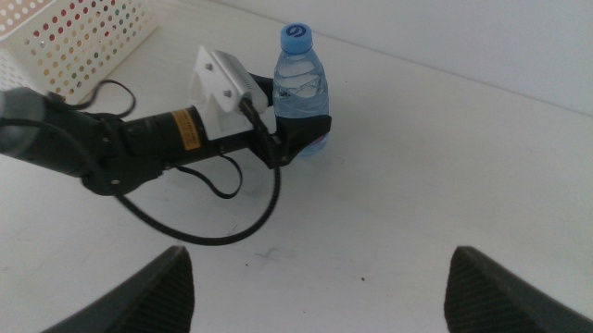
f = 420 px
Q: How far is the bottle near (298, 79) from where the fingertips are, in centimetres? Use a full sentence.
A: The distance separating the bottle near (298, 79) from the fingertips is 33.0 cm.
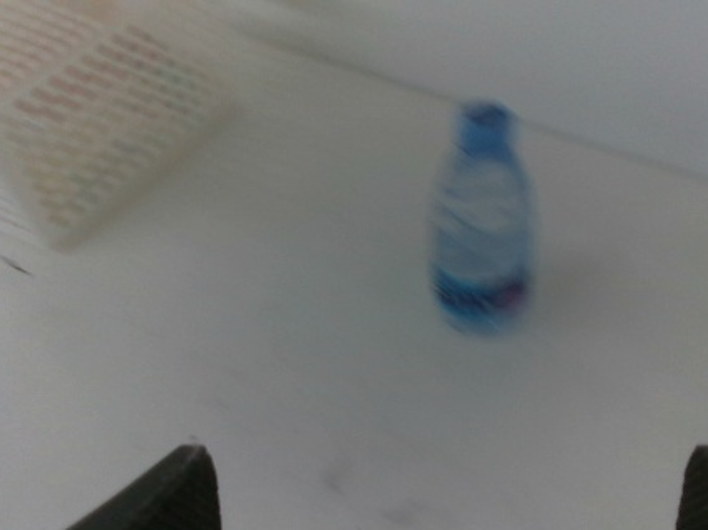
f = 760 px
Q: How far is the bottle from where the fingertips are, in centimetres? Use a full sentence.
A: The distance separating the bottle from the fingertips is 34.0 cm.
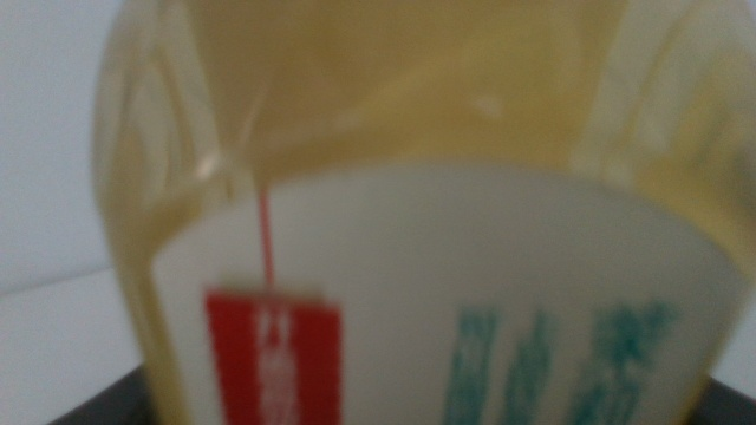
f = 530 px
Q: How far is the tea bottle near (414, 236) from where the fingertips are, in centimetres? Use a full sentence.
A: The distance separating the tea bottle near (414, 236) from the fingertips is 13.3 cm.
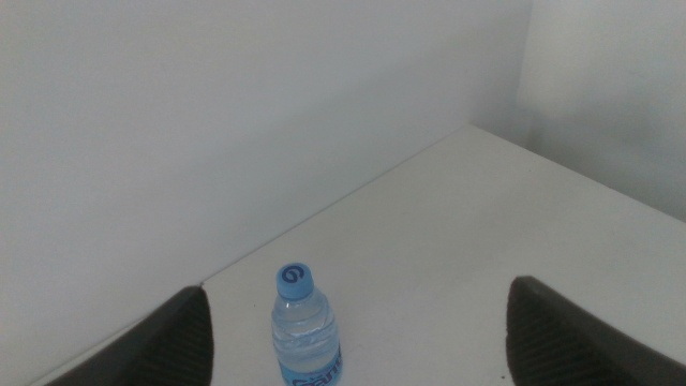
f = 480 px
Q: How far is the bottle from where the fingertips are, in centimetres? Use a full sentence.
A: The distance separating the bottle from the fingertips is 32.9 cm.
